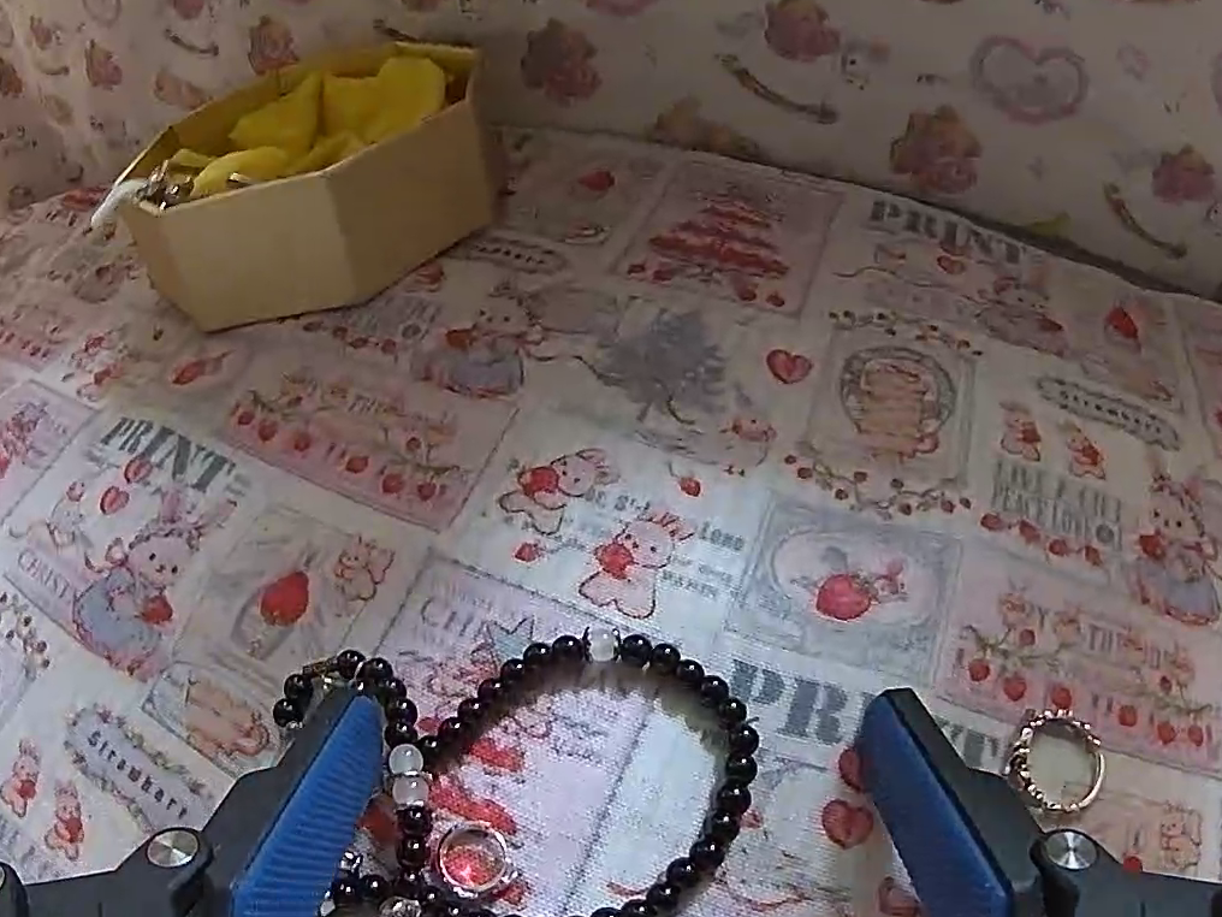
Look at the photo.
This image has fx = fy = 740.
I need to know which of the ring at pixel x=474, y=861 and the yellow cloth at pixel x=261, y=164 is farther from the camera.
yellow cloth
